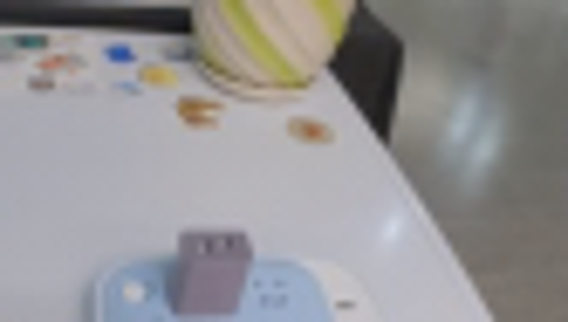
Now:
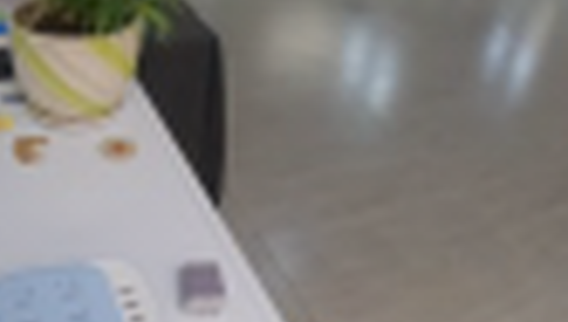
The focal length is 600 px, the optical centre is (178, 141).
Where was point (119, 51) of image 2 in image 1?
[336, 7]
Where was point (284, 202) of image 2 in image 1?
hidden
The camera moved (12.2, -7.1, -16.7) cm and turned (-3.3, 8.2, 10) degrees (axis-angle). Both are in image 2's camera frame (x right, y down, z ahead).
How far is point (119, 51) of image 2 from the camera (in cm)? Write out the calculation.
Match in image 1: (336, 7)
Lens distortion: too large to triangulate
Depth by eye: about 75.3 cm
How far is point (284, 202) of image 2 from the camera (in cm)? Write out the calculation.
Match in image 1: hidden, so can't triangulate
Depth by eye: about 204.4 cm
